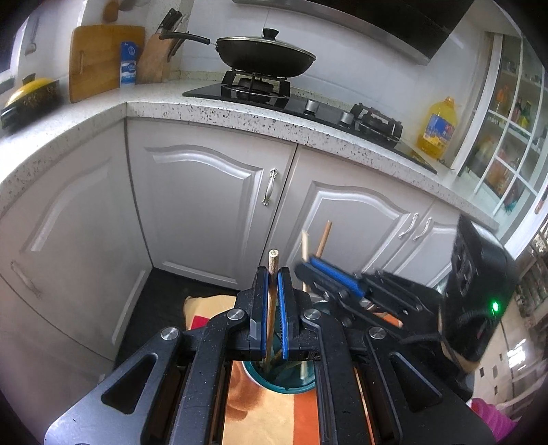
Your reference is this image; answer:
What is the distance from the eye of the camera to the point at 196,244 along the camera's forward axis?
69.7cm

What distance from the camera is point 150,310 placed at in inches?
28.16

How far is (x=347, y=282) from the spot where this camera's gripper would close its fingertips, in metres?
0.062

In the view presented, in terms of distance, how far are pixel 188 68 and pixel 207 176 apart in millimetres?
707

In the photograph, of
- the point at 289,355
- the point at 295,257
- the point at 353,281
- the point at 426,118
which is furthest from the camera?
the point at 426,118

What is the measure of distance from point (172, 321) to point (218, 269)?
0.299 m

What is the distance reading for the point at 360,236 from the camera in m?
0.613

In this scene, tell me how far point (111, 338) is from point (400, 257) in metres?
1.082

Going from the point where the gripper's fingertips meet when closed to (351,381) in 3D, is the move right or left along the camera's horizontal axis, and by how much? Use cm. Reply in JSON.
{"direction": "right", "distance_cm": 2.4}

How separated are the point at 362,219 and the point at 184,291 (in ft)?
2.467

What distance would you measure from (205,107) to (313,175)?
29.5cm

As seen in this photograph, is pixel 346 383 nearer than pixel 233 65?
Yes

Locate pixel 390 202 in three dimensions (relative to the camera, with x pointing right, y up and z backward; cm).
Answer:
(33.2, 6.1, -52.0)

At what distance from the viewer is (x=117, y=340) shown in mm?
530

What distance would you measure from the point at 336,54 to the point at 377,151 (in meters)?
0.650

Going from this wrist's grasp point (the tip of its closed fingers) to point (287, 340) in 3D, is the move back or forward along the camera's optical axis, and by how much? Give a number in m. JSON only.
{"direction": "back", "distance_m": 0.060}

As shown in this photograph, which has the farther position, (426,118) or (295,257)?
(426,118)

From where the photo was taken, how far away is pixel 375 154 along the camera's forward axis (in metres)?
0.414

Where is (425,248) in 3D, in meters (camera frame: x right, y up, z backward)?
(0.579, -0.092, -0.633)

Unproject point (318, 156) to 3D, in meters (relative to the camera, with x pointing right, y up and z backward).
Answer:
(0.109, 0.155, -0.460)

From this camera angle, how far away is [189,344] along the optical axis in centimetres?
6.6

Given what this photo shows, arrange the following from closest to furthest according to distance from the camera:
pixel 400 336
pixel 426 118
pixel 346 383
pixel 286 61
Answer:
pixel 346 383, pixel 400 336, pixel 286 61, pixel 426 118

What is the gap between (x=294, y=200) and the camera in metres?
0.547

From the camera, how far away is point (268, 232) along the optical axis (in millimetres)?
632

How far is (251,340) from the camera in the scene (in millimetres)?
71

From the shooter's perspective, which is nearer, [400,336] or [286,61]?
[400,336]

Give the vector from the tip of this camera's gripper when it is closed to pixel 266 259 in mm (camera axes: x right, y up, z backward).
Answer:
(-13, -88, -588)
